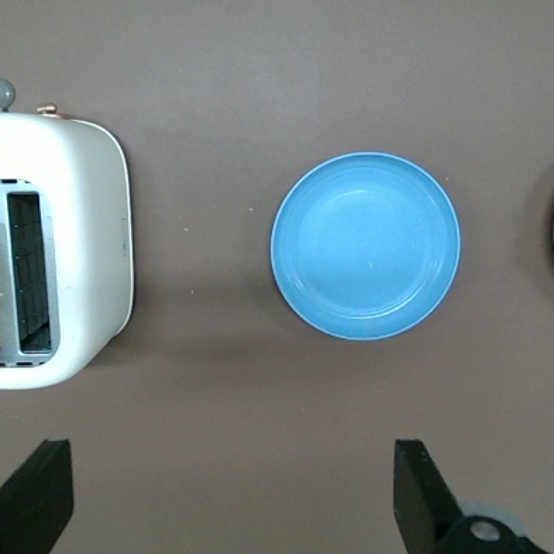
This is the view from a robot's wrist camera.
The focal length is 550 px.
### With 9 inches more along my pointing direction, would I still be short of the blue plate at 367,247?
Yep

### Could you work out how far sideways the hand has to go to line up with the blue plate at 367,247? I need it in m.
Right: 0.114 meters

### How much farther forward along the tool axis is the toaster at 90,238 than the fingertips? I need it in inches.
11.1 inches

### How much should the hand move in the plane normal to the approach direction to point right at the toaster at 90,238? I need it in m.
Left: 0.135 meters; up: 0.042 meters

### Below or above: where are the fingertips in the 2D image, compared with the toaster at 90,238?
Below

